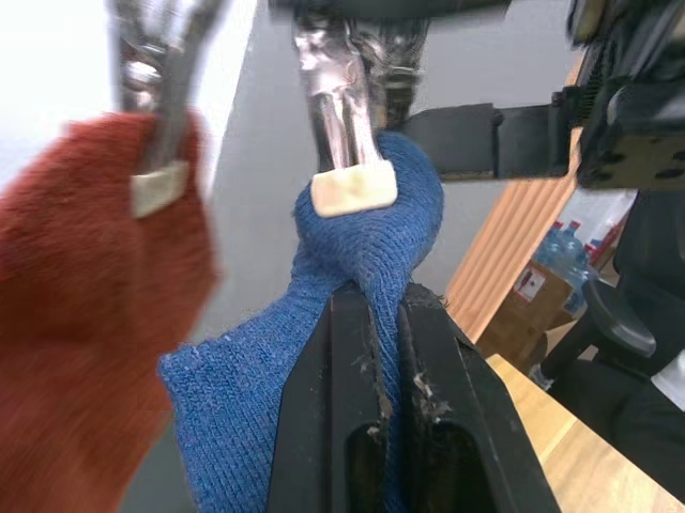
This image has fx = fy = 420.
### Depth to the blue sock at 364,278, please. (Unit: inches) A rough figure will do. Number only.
4

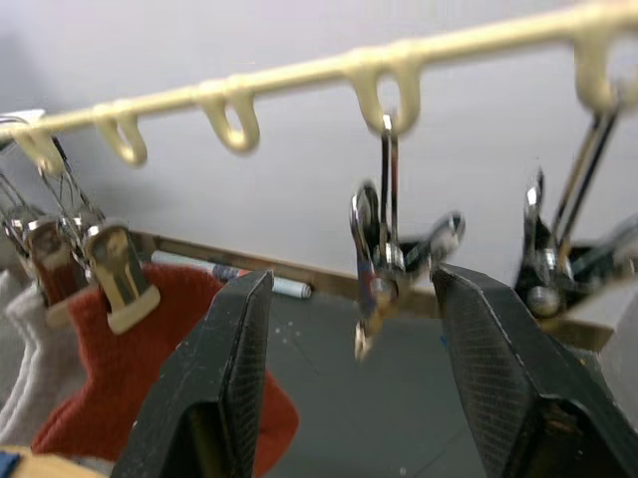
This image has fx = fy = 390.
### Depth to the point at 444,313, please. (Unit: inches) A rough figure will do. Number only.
4

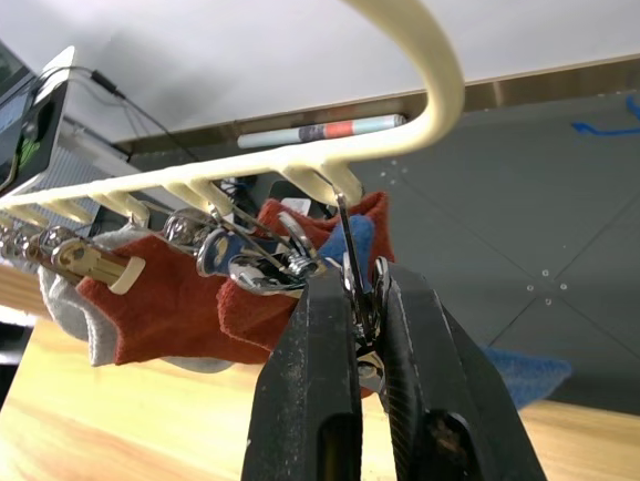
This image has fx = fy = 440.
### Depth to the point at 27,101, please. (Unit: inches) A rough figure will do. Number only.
41

